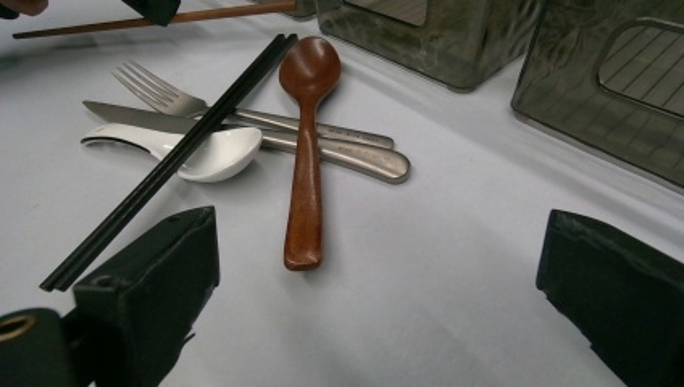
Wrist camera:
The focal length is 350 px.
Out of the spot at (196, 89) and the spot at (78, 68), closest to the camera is the spot at (196, 89).
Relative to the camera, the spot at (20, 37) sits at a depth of 0.358 m.
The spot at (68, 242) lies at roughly 0.174 m from the camera.
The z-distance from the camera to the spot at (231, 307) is 0.142 m.
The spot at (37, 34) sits 0.349 m from the camera.
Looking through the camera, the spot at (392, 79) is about 0.237 m away.
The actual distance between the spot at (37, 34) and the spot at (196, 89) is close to 0.232 m.
